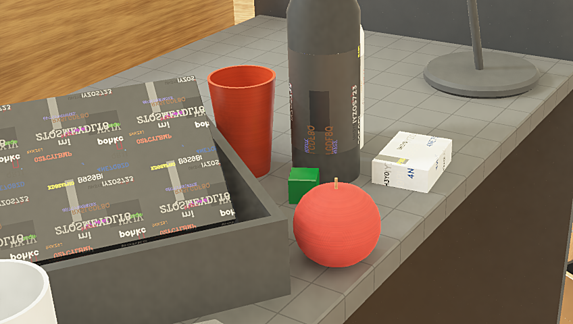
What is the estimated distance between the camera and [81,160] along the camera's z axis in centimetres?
72.4

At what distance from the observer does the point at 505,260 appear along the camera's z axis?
1.425 metres

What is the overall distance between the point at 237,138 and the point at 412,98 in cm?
32.5

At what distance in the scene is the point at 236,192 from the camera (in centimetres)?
77.8

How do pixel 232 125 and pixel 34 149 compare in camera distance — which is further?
pixel 232 125

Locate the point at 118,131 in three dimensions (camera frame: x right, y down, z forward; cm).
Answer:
(-15.3, -2.7, 74.3)

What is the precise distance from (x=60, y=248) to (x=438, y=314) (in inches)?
40.00

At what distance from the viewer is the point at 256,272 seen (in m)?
0.684

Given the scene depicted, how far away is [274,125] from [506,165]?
0.490 m

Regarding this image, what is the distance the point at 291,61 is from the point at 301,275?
0.235 m

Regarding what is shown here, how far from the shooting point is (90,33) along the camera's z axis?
129.2cm

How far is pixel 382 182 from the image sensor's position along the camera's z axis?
0.883 meters

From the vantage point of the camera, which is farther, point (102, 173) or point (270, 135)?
point (270, 135)

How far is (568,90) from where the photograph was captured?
117.8 cm

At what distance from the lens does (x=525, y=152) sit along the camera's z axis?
52.14 inches

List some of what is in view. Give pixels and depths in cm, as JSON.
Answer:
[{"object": "cup", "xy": [245, 112], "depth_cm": 86.6}, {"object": "box", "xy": [411, 162], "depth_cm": 86.9}, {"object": "cube", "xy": [301, 183], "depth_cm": 84.0}]

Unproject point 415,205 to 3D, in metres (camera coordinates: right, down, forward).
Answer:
(0.133, 0.045, 0.841)

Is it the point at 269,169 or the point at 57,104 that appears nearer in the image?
the point at 57,104
